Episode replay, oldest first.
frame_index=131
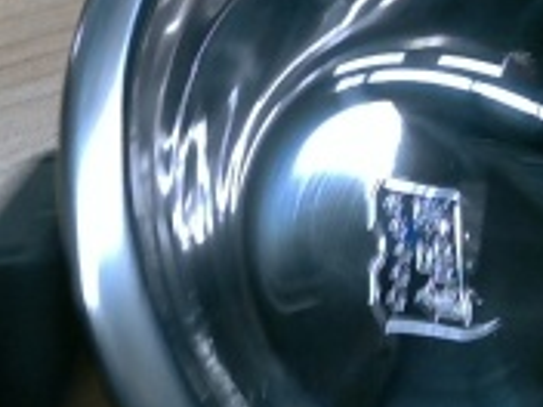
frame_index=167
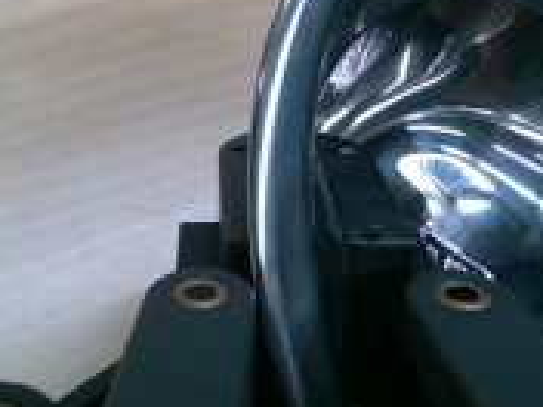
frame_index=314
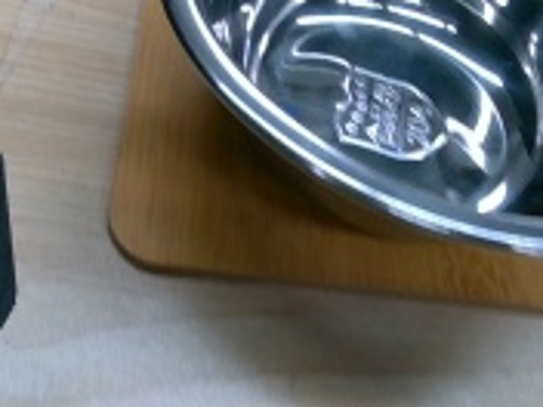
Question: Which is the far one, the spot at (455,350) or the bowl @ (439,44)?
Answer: It's the bowl @ (439,44).

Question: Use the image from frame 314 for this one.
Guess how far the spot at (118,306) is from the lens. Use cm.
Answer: Roughly 14.4 cm.

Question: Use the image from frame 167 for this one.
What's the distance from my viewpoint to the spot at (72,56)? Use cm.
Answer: The spot at (72,56) sits about 16.7 cm away.

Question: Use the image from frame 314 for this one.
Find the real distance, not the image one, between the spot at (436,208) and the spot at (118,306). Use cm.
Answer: Somewhere around 7.0 cm.

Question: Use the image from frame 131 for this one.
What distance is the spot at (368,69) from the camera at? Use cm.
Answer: 10.9 cm.

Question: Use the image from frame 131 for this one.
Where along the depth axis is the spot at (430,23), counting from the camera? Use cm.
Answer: It's 11.0 cm away.

